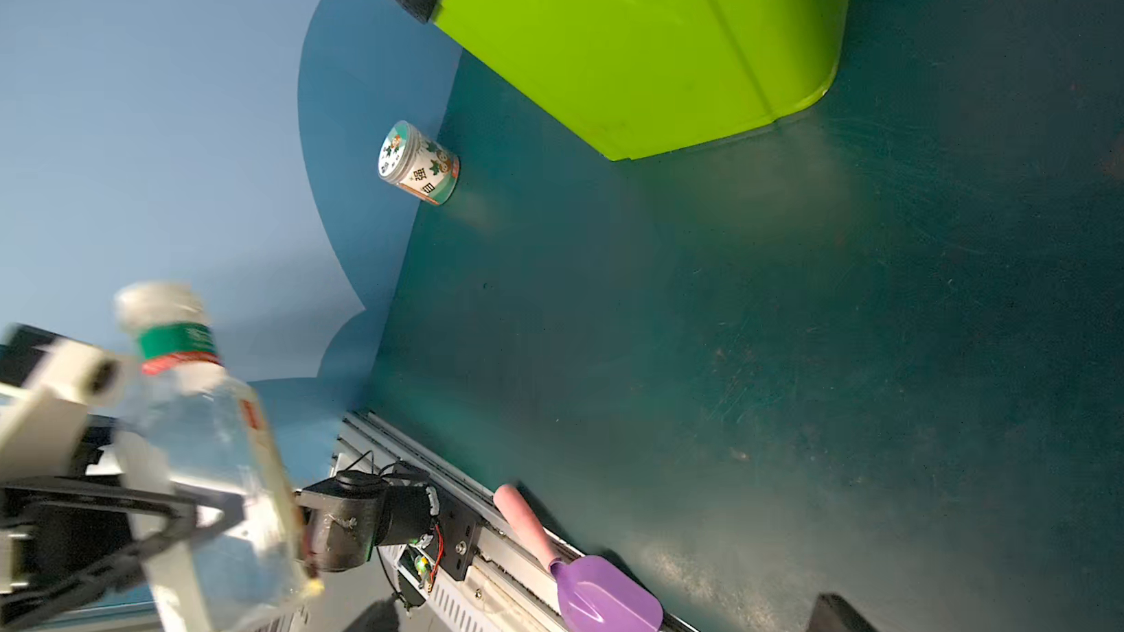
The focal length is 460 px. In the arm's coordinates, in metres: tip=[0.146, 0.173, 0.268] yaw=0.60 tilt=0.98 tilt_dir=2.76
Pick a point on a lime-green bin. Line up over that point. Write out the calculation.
Lime-green bin: at (662, 65)
Going straight down, the gripper lands at: (854, 547)
Gap right in the picture ≈ -0.058 m
Gap up in the picture ≈ 0.311 m
Picture right, in the arm's axes = (cos(yaw), sin(yaw)) = (cos(0.60), sin(0.60)) = (0.825, 0.565)
Picture up, in the arm's axes = (-sin(yaw), cos(yaw)) = (-0.565, 0.825)
Move = gap right × picture right + gap up × picture up = -0.058 × (0.825, 0.565) + 0.311 × (-0.565, 0.825) = (-0.224, 0.224) m
Target = tip + move = (0.146, 0.173) + (-0.224, 0.224) = (-0.078, 0.397) m
Distance to move = √((-0.224)² + 0.224²) = 0.317 m
Lined up already (within 0.02 m)? 0.317 ≥ 0.02, so no
